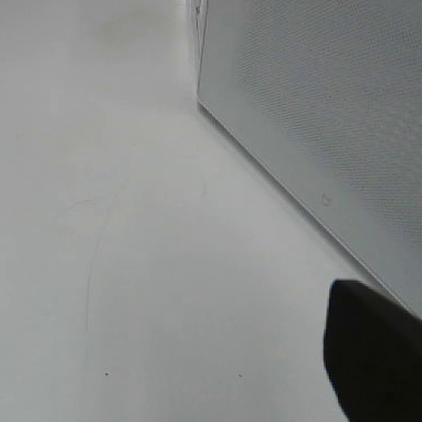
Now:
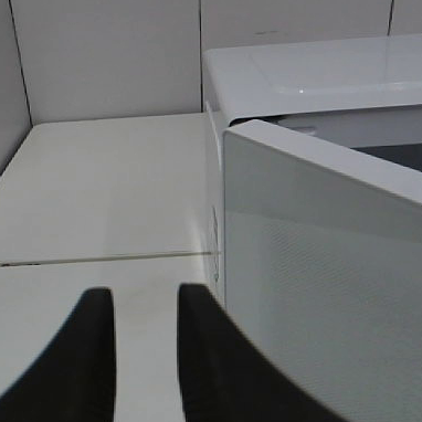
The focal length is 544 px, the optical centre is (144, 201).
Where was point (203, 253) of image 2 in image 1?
out of view
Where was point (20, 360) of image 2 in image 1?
[3, 74]
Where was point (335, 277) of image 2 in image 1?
out of view
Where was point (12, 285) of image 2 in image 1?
out of view
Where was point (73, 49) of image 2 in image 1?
out of view
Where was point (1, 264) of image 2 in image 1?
out of view
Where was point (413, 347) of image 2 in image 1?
[370, 53]
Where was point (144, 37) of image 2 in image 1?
out of view
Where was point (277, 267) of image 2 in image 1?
out of view
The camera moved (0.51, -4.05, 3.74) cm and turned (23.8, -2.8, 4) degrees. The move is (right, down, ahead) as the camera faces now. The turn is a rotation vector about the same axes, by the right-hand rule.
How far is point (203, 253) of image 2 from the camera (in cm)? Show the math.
Same point in image 1: out of view, so can't triangulate
Depth by eye ≈ 71.8 cm
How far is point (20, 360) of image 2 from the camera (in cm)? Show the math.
Same point in image 1: (3, 74)
Lens distortion: small
Without the rotation = (3, 74) rotated by (-23.8, 2.8, -4) degrees = (32, 313)
Parallax in y = 313 - 360 = -47 px
Pixels from centre = 313 - 201 = 112 px
Depth = (focal length × move down - pixels from centre × move ahead) / parallax = (544 × (-4.05) - 112 × 3.74) / (-47) = (-2203.2 - 418.88) / (-47) = -2622.08 / (-47) = 55.8 cm
